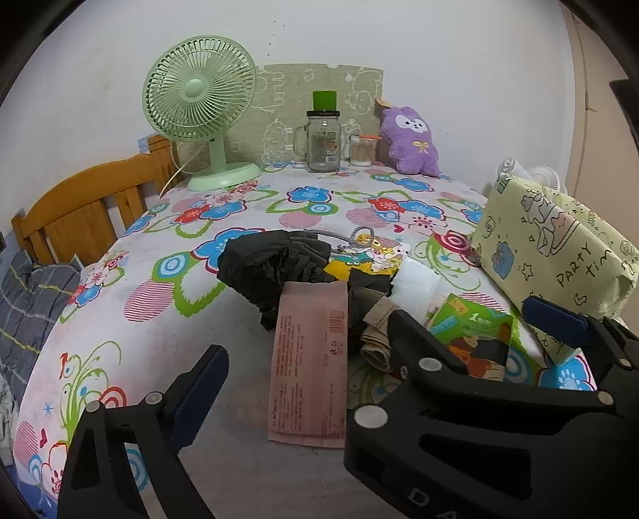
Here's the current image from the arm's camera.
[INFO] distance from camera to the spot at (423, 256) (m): 0.235
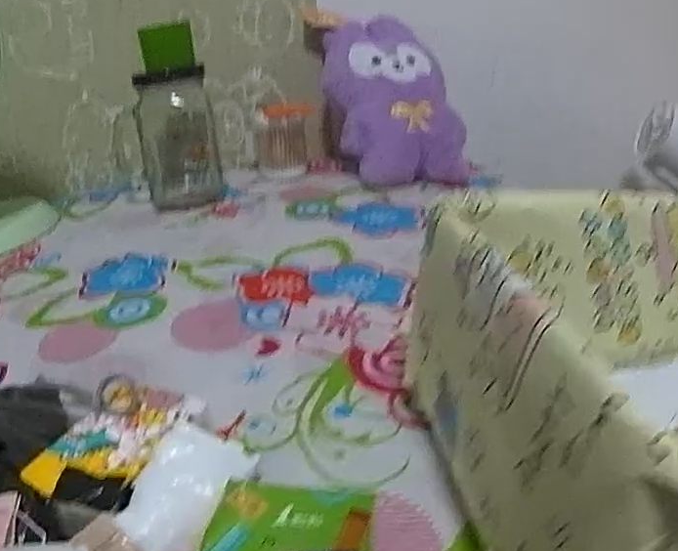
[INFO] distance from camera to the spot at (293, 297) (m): 0.381
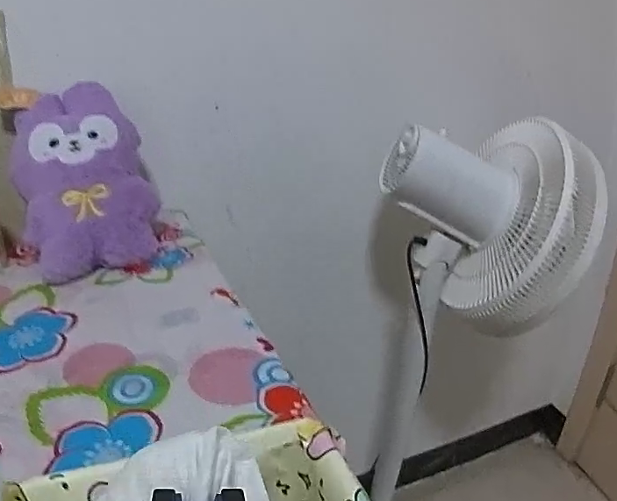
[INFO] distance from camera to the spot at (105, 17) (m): 0.540
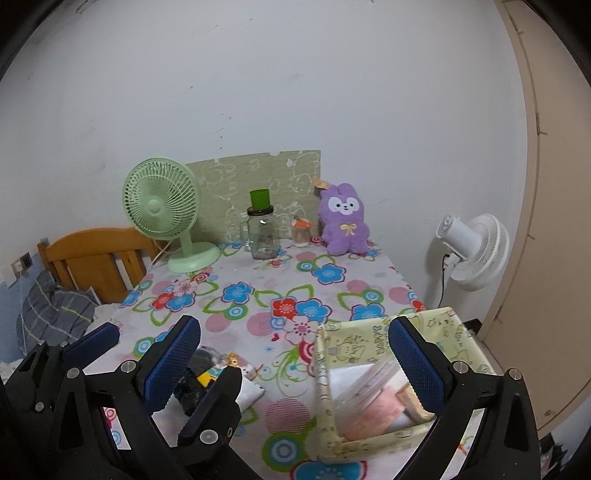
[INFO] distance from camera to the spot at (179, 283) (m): 0.535
